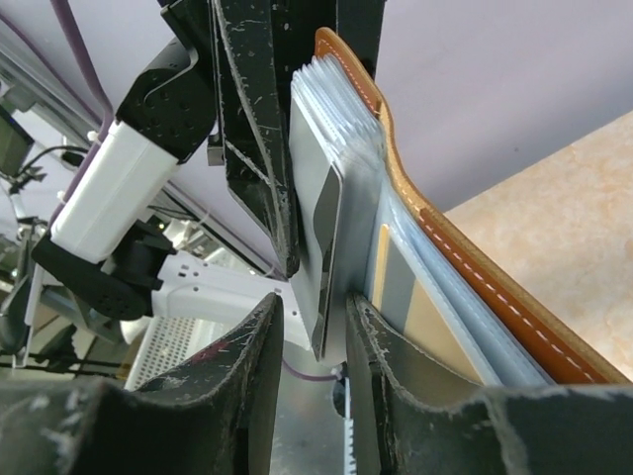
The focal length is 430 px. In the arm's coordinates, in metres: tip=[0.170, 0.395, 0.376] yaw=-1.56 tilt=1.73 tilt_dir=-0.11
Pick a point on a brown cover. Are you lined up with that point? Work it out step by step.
Brown cover: pixel (563, 353)
Where the gripper would land if lowered straight down: (317, 301)
Gap right in the picture ≈ 0.064 m
Gap up in the picture ≈ -0.057 m
Picture right, in the arm's axes = (cos(yaw), sin(yaw)) = (cos(-1.56), sin(-1.56)) = (0.011, -1.000)
Picture up, in the arm's axes = (-sin(yaw), cos(yaw)) = (1.000, 0.011)
Move = gap right × picture right + gap up × picture up = 0.064 × (0.011, -1.000) + (-0.057) × (1.000, 0.011) = (-0.056, -0.065) m
Target = tip + move = (0.170, 0.395) + (-0.056, -0.065) = (0.114, 0.330) m
Length of the move = √((-0.056)² + (-0.065)²) = 0.086 m
Lined up (within 0.02 m)? 0.086 ≥ 0.02, so no
